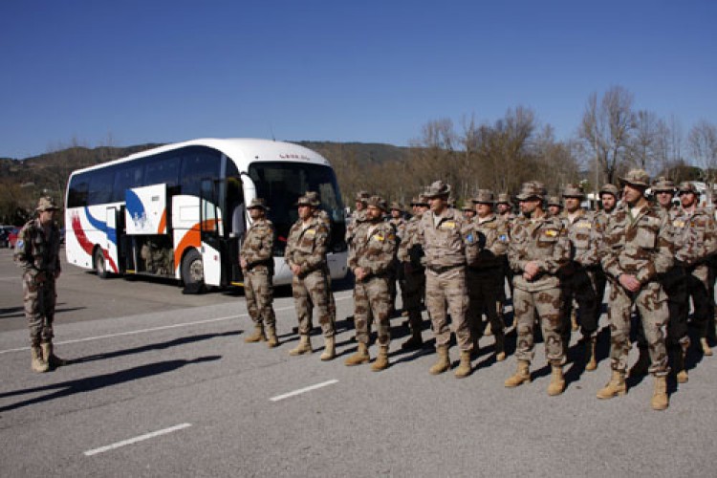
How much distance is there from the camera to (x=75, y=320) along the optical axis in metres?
10.2

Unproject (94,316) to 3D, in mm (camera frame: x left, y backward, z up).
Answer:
(4948, -10547, -1459)

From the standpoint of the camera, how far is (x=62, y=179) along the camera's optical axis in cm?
5009

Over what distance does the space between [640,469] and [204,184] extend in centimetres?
1062

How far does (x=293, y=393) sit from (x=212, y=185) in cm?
769

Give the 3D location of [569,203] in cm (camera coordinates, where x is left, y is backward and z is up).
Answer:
(-261, -698, 44)

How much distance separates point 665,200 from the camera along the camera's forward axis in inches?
277

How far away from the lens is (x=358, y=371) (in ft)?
20.4

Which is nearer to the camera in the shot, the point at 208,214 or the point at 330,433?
the point at 330,433

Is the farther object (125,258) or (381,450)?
(125,258)

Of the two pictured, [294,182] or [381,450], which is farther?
[294,182]

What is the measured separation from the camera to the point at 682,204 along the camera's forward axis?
7.15 metres

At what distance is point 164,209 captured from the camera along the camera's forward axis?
543 inches

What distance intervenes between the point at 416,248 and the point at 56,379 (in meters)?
4.60

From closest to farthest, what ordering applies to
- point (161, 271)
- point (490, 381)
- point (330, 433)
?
point (330, 433) → point (490, 381) → point (161, 271)

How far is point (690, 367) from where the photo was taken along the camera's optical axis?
5.88 meters

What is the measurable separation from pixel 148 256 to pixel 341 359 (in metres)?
9.89

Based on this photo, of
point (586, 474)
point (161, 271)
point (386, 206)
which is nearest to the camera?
point (586, 474)

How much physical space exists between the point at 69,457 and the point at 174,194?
32.9ft

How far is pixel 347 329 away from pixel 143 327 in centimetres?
338

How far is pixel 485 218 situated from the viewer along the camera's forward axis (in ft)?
23.9

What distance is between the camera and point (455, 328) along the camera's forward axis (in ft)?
19.3

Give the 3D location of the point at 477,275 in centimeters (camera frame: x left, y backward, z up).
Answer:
(-145, -688, -45)
